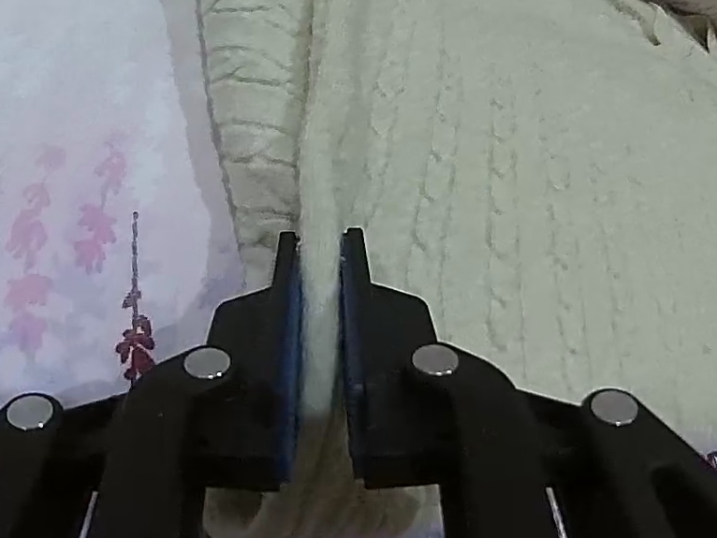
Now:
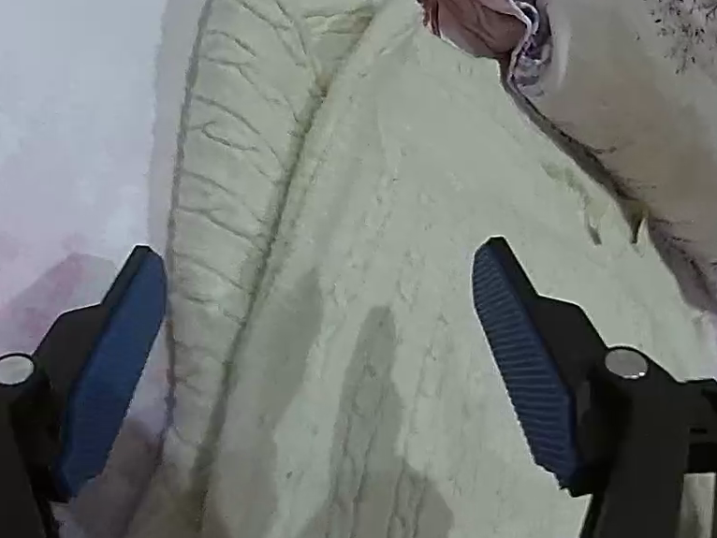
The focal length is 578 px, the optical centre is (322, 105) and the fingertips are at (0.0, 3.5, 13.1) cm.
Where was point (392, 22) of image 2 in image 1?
out of view
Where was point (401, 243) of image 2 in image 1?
[435, 45]
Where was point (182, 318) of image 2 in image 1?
[237, 183]
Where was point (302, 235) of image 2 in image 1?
[334, 67]
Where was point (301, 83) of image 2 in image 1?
out of view
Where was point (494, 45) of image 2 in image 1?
out of view
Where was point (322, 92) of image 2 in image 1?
out of view
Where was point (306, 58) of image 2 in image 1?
out of view
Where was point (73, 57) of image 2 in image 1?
out of view
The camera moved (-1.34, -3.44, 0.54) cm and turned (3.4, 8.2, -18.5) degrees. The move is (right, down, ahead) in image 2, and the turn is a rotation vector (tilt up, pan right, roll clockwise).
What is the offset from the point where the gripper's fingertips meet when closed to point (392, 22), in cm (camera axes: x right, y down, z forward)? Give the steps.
In image 1: out of view, so can't triangulate
Depth ≈ 20.8 cm
Right of the camera = (x - centre x) * depth / focal length = (392 - 322) * 20.8 / 578 = 2.5 cm
Down from the camera = (y - centre y) * depth / focal length = (22 - 105) * 20.8 / 578 = -3.0 cm
Offset = (right, down, depth) - fingertips = (2.5, -3.0, 20.8) - (0.0, 3.5, 13.1) = (2.5, -6.5, 7.7) cm
Would closing now pinch that exact spot? no
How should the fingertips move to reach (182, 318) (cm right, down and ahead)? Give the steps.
In image 1: (237, 183)
Lens distortion: too large to triangulate
Depth ≈ 12.0 cm
Right of the camera ≈ -3.1 cm
Down from the camera ≈ 4.8 cm
Offset = (right, down, depth) - fingertips = (-3.1, 4.8, 12.0) - (0.0, 3.5, 13.1) = (-3.1, 1.3, -1.1) cm
Would closing now pinch that exact spot? maybe
